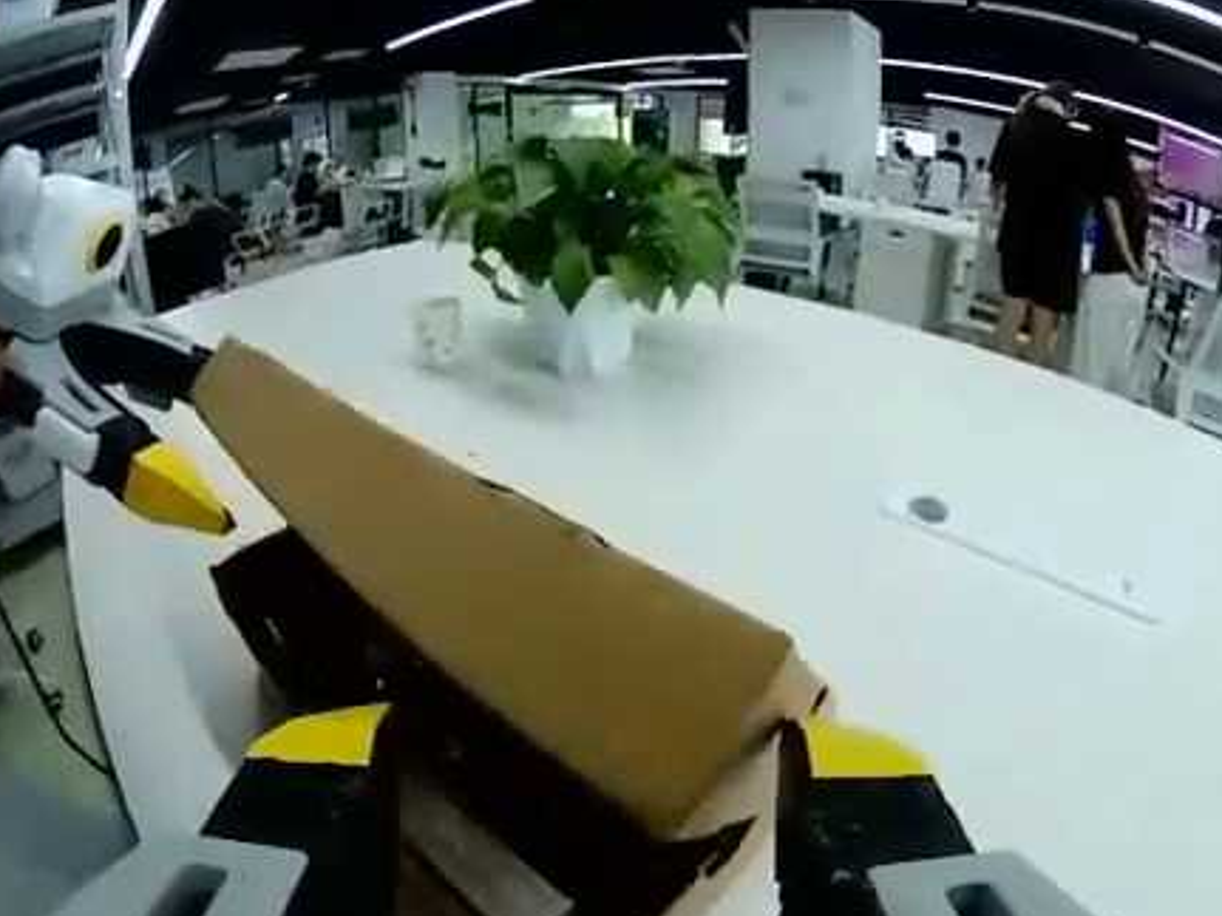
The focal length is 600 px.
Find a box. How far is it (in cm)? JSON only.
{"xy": [588, 716], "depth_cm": 9.4}
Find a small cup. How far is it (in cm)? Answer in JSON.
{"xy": [435, 316], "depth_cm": 76.8}
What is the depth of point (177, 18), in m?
3.120
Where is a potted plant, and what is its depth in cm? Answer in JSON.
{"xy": [605, 225], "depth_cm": 63.1}
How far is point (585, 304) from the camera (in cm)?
70.4
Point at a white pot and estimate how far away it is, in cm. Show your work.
Position in the image: (588, 338)
Edge pixels: (530, 333), (631, 323)
Apparent size = √((631 − 530)² + (333 − 323)²) = 101 px
Real size ≈ 13.0 cm
Distance = focal length × real size ÷ apparent size = 600 × 13.0 ÷ 101 = 77.2 cm
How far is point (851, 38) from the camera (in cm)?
403.4
